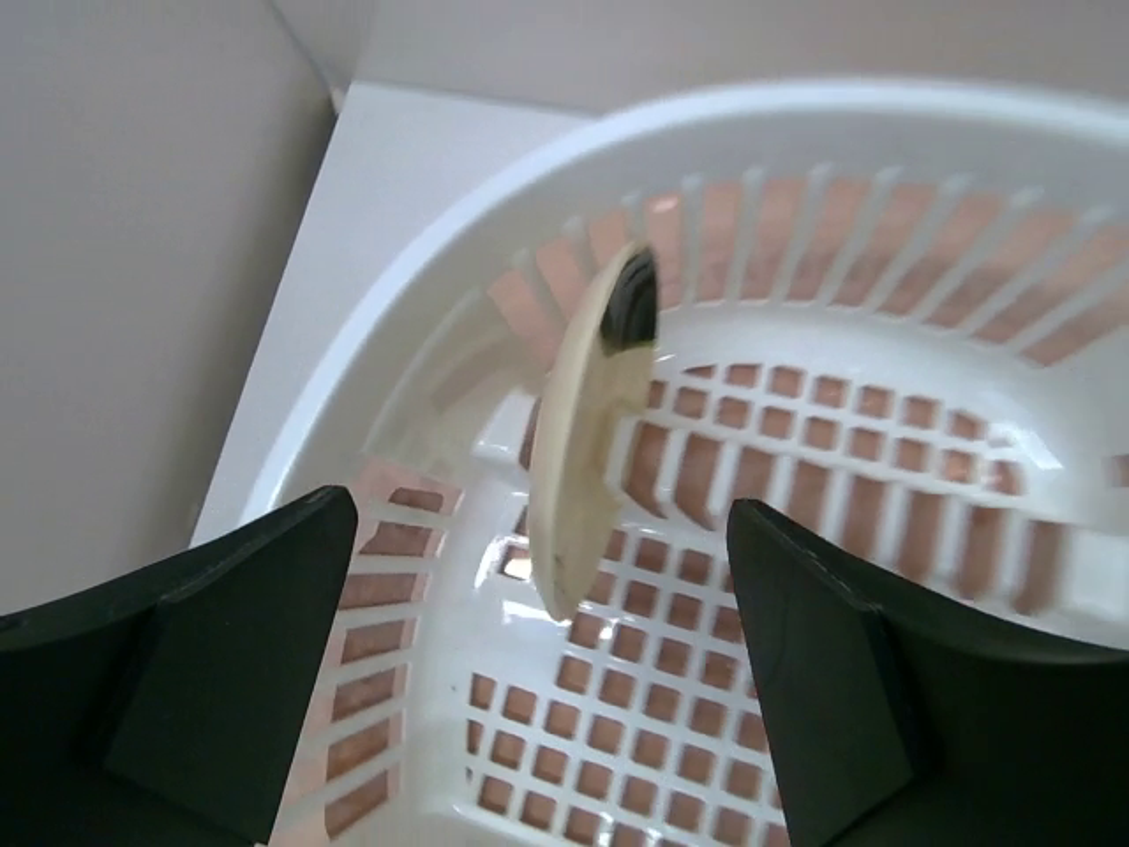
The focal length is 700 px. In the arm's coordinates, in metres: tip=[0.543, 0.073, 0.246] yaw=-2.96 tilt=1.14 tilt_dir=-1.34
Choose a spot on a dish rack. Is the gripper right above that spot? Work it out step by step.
Dish rack: at (796, 106)
Going straight down, the gripper lands at: (573, 545)
Gap right in the picture ≈ 0.072 m
Gap up in the picture ≈ 0.129 m
Picture right, in the arm's axes = (cos(yaw), sin(yaw)) = (cos(-2.96), sin(-2.96)) = (-0.984, -0.181)
Picture up, in the arm's axes = (-sin(yaw), cos(yaw)) = (0.181, -0.984)
Move = gap right · picture right + gap up · picture up = 0.072 · (-0.984, -0.181) + 0.129 · (0.181, -0.984) = (-0.047, -0.140) m
Target = tip + move = (0.543, 0.073) + (-0.047, -0.140) = (0.496, -0.067) m
Distance to move = √((-0.047)² + (-0.140)²) = 0.148 m
Lined up (within 0.02 m)? 0.148 ≥ 0.02, so no
